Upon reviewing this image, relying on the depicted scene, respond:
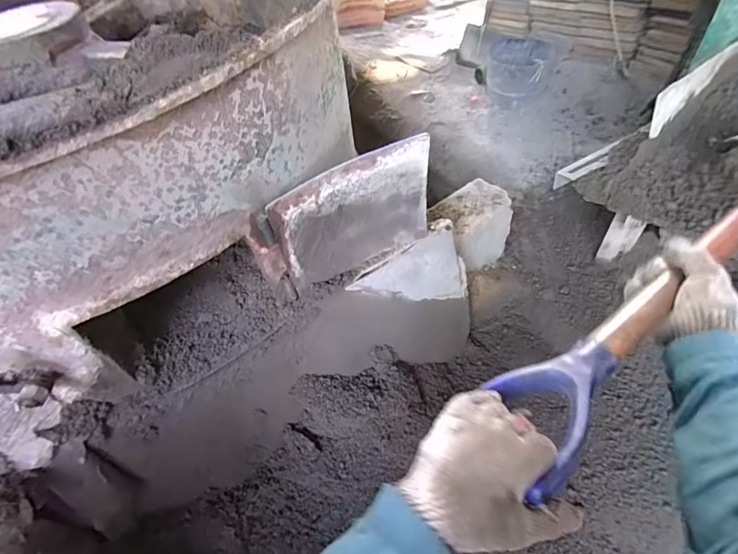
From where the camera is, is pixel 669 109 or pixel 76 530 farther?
pixel 76 530

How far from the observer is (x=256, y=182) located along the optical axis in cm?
78.3

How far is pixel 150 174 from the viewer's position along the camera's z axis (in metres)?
0.627

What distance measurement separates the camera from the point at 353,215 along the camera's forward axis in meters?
0.972

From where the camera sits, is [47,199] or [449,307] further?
[449,307]

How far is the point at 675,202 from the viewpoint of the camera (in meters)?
0.785

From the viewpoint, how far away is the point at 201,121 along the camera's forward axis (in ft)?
2.109

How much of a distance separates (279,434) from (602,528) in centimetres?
91.7

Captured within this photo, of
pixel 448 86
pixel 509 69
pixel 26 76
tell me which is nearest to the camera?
pixel 26 76

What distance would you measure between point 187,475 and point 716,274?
114.7 centimetres

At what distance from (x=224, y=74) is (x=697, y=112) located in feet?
3.044

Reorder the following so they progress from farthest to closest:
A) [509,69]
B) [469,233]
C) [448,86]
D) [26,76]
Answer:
[448,86]
[509,69]
[469,233]
[26,76]

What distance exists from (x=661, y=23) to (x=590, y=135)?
0.487m

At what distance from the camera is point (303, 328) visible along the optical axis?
1069mm

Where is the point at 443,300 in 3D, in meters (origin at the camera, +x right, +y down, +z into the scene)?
(0.235, 0.075, 1.301)

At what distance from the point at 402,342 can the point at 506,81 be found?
4.491 ft

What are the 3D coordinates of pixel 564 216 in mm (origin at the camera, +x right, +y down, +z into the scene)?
(780, -240, 1649)

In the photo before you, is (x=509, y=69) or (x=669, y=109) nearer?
(x=669, y=109)

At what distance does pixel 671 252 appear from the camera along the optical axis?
1.597 feet

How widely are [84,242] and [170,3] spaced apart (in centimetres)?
126.6

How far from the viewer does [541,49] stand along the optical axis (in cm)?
192.9

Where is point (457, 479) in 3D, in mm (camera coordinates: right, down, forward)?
(74, 170, 346)

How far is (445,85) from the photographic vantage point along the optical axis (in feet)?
7.255
